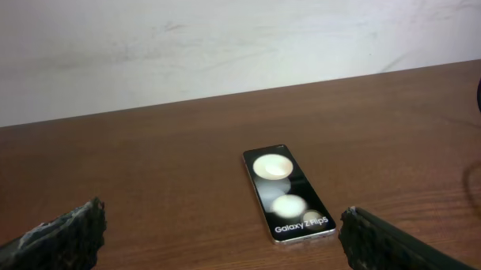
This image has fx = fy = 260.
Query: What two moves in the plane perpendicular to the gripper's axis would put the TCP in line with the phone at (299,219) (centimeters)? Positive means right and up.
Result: (8.0, -14.5)
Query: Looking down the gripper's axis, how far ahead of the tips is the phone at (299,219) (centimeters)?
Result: 14.3
